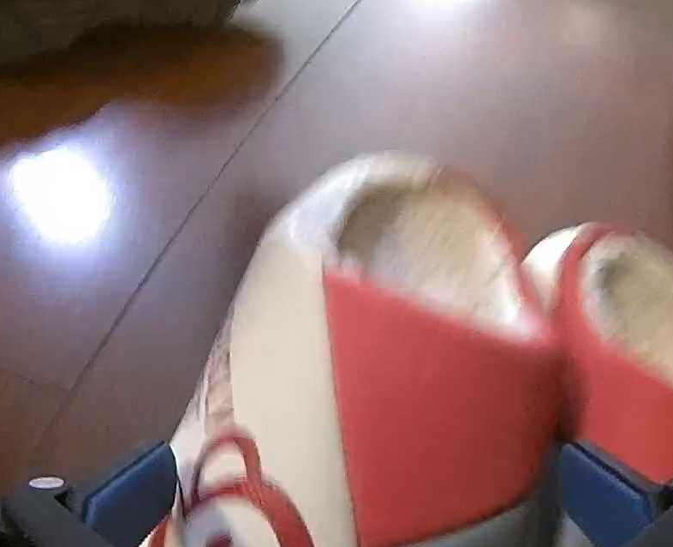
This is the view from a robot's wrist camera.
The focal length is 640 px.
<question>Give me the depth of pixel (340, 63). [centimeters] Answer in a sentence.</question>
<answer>That's 37.8 centimeters.</answer>
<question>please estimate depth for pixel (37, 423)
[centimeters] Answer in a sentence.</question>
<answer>The depth is 20.8 centimeters.</answer>
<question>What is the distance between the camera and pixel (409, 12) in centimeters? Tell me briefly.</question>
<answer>43.8 centimeters from the camera.</answer>
